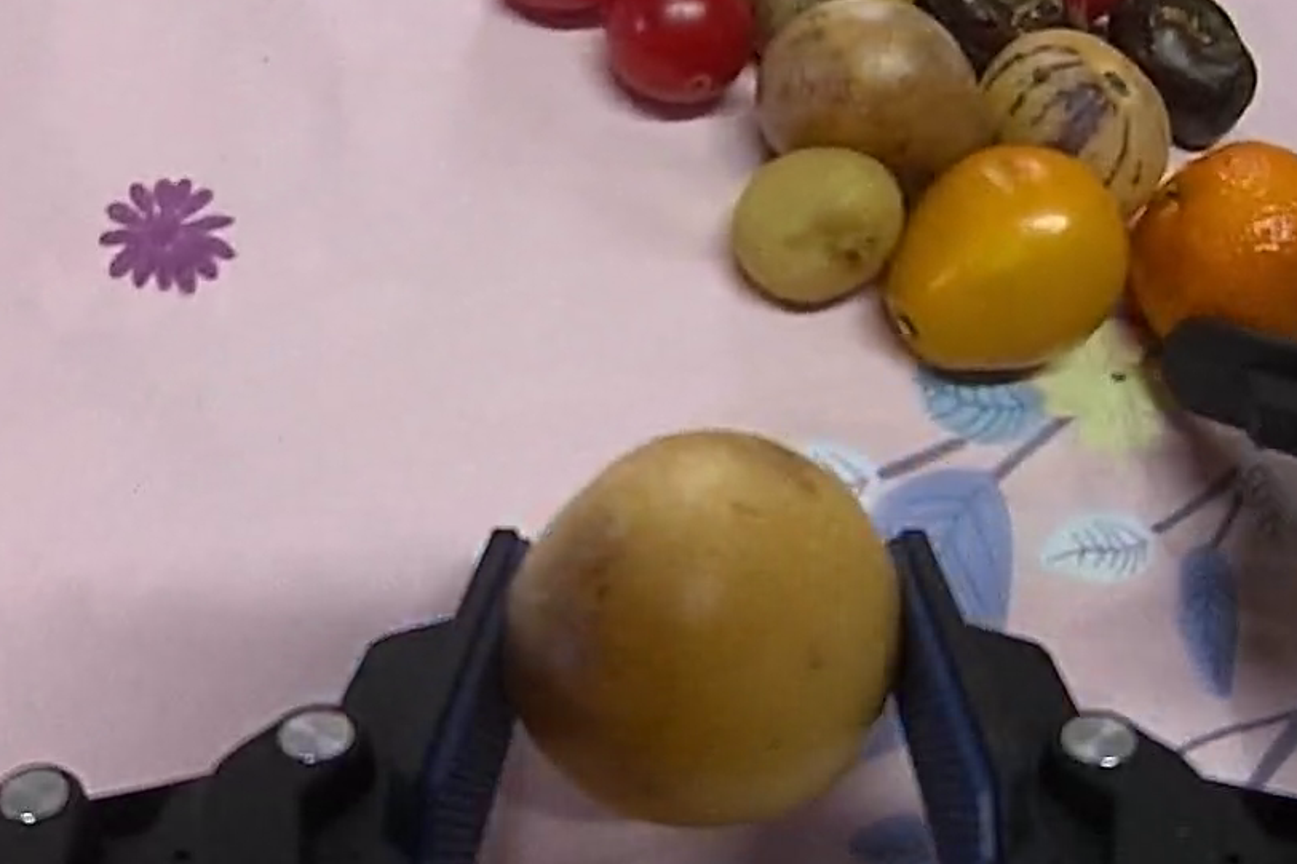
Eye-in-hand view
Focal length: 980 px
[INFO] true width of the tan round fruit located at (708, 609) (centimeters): 4
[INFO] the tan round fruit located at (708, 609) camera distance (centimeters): 9
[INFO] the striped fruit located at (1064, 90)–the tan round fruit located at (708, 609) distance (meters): 0.13
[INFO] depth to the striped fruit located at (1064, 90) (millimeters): 171
